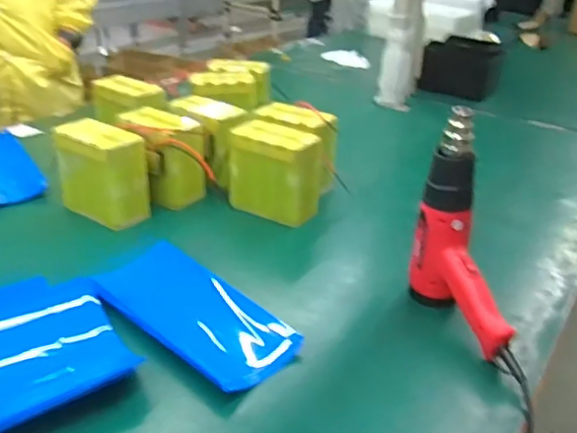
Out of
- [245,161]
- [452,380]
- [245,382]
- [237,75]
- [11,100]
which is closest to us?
[245,382]

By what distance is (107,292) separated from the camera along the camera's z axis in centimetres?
77.3

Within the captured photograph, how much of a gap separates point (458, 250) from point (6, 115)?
1416 millimetres

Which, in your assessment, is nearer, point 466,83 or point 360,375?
point 360,375

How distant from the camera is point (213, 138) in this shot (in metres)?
1.048

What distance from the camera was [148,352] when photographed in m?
0.719

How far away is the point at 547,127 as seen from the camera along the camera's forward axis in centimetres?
143.5

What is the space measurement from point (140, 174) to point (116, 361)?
1.120ft

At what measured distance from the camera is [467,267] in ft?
2.411

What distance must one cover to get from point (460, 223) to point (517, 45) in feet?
6.686

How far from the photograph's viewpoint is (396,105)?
154.0 centimetres

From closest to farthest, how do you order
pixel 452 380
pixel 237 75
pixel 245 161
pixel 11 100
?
pixel 452 380 < pixel 245 161 < pixel 237 75 < pixel 11 100

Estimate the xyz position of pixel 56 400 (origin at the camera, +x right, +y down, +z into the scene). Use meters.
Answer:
(-0.253, 0.202, 0.657)

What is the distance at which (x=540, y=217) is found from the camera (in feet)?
3.675

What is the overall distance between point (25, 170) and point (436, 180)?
732mm

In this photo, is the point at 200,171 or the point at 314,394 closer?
the point at 314,394

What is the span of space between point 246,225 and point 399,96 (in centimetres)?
72.6

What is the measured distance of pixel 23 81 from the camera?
1.659 m

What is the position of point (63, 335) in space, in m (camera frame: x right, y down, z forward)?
(-0.271, 0.144, 0.722)

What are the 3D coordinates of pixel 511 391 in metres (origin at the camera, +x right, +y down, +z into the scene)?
(0.252, 0.197, 0.665)

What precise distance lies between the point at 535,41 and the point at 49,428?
2.255m

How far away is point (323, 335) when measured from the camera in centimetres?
75.8

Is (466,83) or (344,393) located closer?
(344,393)
